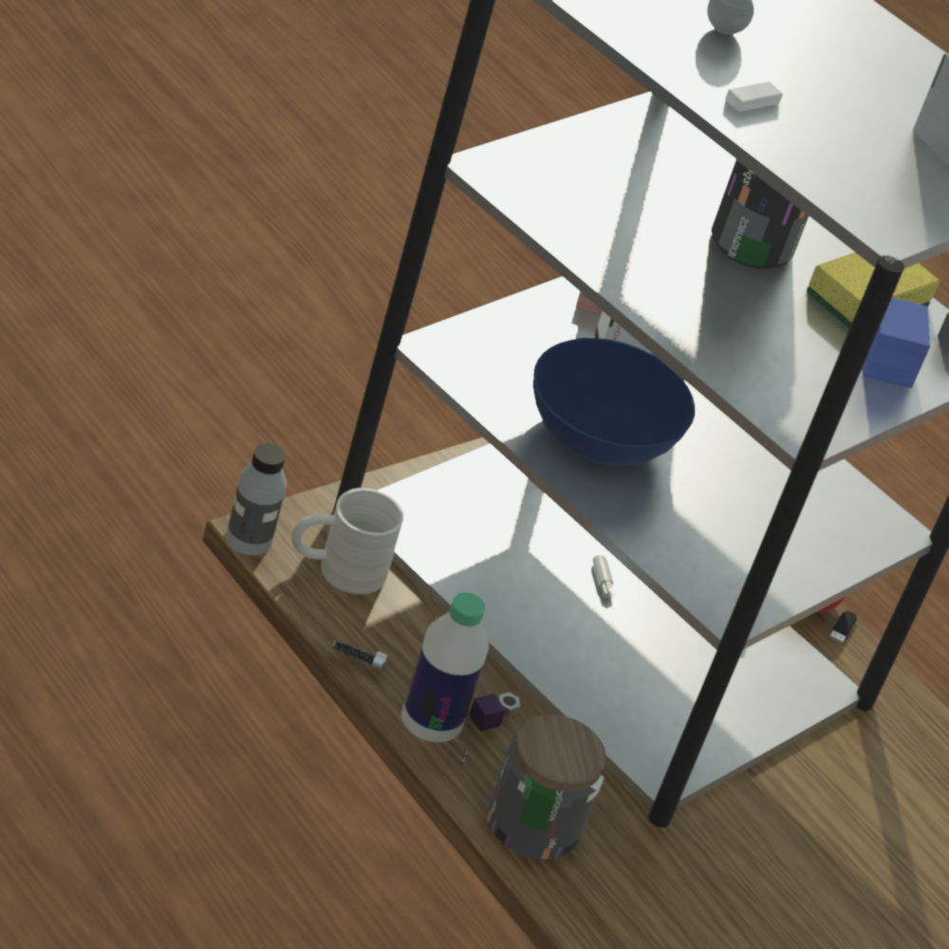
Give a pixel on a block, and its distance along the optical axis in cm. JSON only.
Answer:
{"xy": [900, 344], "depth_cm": 223.1}

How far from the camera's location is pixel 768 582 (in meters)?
2.21

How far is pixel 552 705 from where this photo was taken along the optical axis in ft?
8.13

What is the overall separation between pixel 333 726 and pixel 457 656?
112.9 centimetres

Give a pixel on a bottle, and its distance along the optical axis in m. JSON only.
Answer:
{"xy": [447, 671], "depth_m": 2.362}

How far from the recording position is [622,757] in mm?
2444

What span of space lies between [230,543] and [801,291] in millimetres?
612

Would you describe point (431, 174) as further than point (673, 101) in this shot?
Yes

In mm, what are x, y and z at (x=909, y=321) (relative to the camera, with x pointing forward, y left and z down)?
(2250, -370, -130)

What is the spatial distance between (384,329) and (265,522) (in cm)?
22.1

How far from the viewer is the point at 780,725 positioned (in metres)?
2.53

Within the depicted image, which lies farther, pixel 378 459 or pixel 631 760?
pixel 378 459

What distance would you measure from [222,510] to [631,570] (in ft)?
4.82

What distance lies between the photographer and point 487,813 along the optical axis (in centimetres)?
235.8

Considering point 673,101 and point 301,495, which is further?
point 301,495

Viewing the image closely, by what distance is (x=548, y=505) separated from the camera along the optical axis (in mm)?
2690

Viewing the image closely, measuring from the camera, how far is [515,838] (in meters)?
2.33

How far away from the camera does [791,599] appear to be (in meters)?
2.34

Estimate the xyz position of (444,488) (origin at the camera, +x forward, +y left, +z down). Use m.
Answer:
(2.672, 0.030, 0.014)
